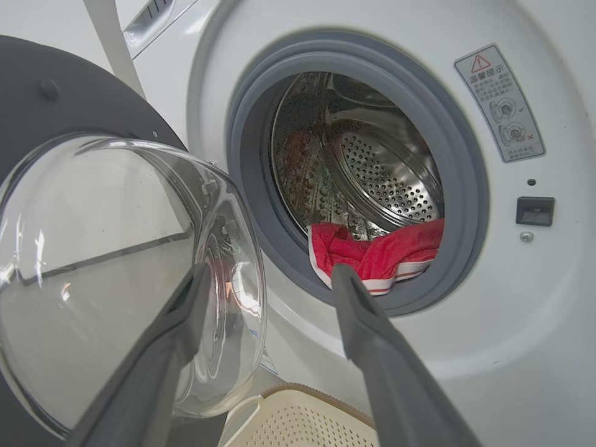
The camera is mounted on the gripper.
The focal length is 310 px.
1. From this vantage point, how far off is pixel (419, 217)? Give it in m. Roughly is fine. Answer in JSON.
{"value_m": 0.62}
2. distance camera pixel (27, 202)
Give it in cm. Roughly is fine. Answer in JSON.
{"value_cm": 16}
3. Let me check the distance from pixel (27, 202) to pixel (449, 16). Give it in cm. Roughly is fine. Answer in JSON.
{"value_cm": 30}
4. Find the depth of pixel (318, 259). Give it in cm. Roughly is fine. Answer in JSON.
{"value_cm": 45}
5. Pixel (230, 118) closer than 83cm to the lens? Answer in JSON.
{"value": true}
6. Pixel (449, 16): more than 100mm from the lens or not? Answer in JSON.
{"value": true}
